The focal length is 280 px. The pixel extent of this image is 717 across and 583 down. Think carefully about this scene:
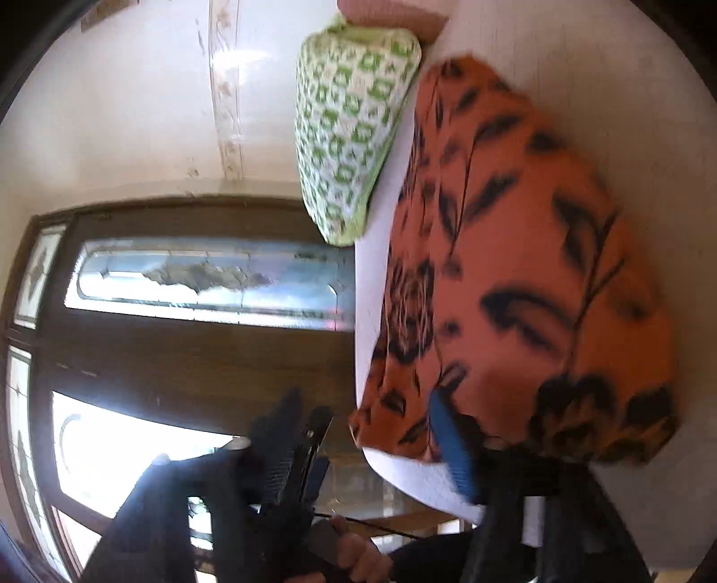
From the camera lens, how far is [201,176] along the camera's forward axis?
3.362 ft

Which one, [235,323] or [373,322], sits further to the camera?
[235,323]

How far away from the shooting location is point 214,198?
3.411ft

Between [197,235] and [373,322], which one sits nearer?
[373,322]

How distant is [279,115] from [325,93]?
54.4 centimetres

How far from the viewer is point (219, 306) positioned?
3.121 ft

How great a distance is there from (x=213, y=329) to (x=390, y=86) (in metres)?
0.934

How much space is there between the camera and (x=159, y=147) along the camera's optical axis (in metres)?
0.799

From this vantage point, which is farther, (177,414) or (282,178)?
(282,178)

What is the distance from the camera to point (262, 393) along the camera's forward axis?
0.903 meters

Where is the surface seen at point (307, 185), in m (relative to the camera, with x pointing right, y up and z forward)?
(-0.133, 0.312, 0.604)

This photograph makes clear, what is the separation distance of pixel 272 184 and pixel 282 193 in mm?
76

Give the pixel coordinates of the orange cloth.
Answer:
(529, 278)

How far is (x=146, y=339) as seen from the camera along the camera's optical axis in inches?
32.50

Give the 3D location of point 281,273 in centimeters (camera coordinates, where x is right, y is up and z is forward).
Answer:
(-32.4, 16.5, 105.3)

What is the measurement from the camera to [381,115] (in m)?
0.402

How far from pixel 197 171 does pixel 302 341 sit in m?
0.949

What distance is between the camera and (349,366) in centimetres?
100.1
